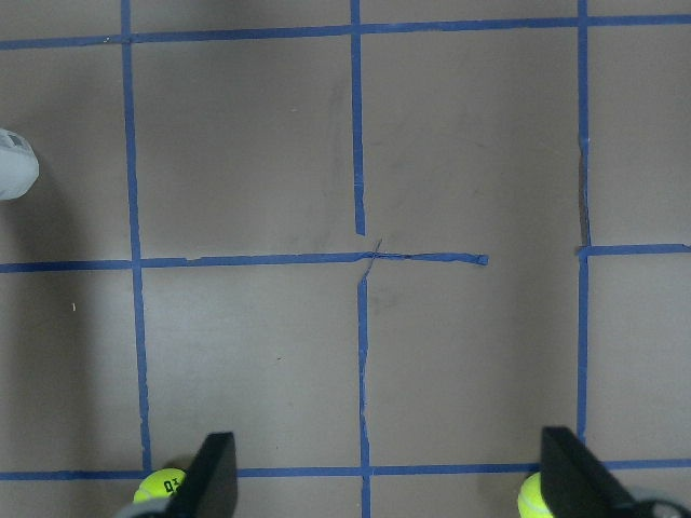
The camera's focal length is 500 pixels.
Prompt: what is distance of the spot at pixel (222, 342) to the camera
In millimeters, please.
Response: 550

Prompt: Please tell me the depth of the spot at pixel (131, 21) as seen from the camera. In millimeters, please.
Response: 527

Prompt: Please verify whether the lens is less than 900 millimetres from the spot at pixel (343, 132). (Y/N)
Response: Y

Prompt: Depth estimate for the spot at pixel (433, 174), please. In millimeters, please.
Response: 534

Prompt: camera to the spot at pixel (31, 33) distance pls
In millimeters, please.
Response: 530

Prompt: If I'm looking through this camera, how far away is the spot at pixel (347, 344) (millimeters)?
Response: 548

Prompt: Please verify whether the lens is less than 1200 millimetres from the spot at pixel (18, 482). (Y/N)
Response: Y

